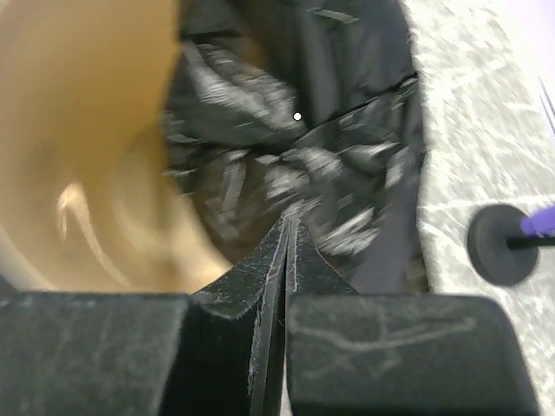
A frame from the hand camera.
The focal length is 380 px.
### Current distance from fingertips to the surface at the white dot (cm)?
5.8 cm

